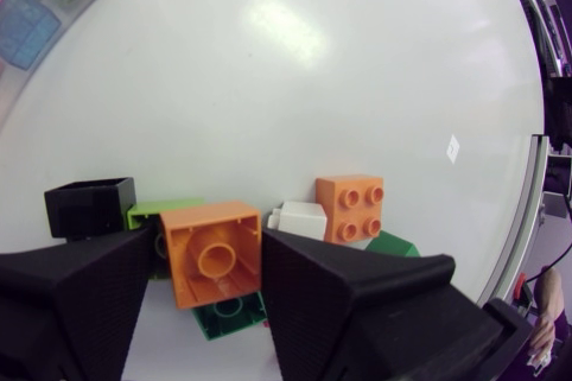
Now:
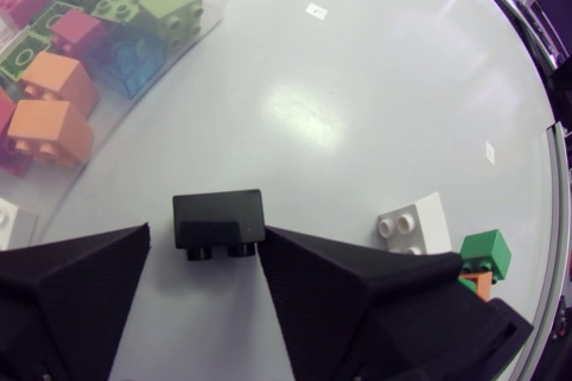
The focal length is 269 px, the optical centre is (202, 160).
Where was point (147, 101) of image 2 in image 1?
[48, 62]
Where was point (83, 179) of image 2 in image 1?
out of view
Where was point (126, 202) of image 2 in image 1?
[30, 167]
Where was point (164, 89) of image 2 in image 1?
[65, 48]
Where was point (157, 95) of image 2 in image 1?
[57, 55]
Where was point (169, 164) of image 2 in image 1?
[64, 131]
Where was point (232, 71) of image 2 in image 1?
[137, 23]
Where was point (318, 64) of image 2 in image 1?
[248, 15]
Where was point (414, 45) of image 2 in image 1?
[392, 4]
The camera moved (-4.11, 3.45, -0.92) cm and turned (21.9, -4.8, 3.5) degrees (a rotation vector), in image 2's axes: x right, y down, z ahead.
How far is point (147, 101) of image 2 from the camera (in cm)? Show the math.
In image 1: (48, 62)
Lens distortion: too large to triangulate
Depth by eye ≈ 14.3 cm
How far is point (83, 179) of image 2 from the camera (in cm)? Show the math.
In image 1: out of view, so can't triangulate
Depth by eye ≈ 12.9 cm
